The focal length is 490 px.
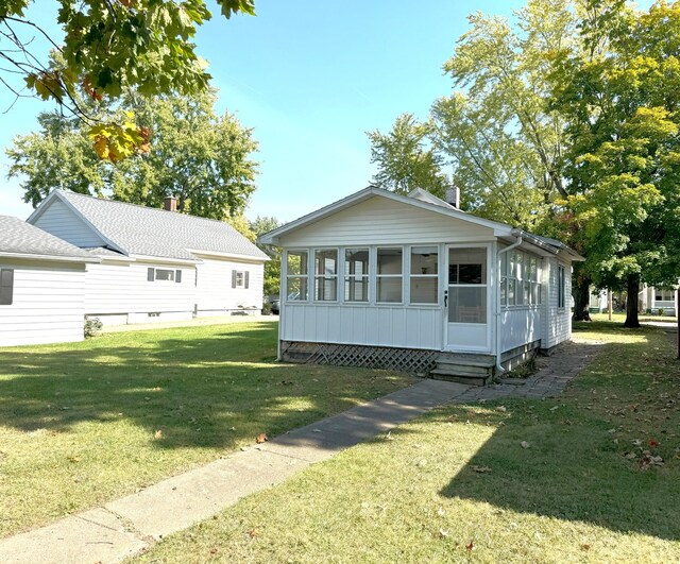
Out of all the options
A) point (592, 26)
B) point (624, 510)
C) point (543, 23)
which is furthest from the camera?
point (543, 23)

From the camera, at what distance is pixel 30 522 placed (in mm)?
3508

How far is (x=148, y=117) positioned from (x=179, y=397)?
39173 millimetres

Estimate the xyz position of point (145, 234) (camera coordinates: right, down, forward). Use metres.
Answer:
(-9.85, -2.42, 24.62)

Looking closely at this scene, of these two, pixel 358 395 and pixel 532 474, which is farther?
pixel 358 395

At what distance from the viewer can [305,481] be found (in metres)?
4.41

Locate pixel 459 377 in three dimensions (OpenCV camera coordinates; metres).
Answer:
(2.47, 1.98, 10.09)

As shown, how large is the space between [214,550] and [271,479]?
1288 mm

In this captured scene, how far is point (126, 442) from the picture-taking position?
5.35 meters

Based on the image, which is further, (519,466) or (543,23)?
(543,23)

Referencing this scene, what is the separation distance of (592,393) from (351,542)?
22.7ft

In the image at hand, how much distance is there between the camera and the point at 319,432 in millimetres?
6020

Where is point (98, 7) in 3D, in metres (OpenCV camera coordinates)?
(-1.89, -2.14, 3.81)

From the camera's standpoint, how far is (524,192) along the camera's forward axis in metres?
30.4

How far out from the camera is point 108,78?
3740mm

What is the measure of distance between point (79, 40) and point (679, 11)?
2372 cm

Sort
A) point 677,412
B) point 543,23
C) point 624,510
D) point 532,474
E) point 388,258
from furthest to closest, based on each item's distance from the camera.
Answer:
point 543,23
point 388,258
point 677,412
point 532,474
point 624,510

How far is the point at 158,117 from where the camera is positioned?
1609 inches

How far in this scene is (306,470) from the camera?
4.71 meters

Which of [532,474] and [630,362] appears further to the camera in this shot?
[630,362]

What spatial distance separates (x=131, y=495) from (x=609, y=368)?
443 inches

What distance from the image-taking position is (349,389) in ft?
28.6

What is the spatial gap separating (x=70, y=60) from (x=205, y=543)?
3.88 meters
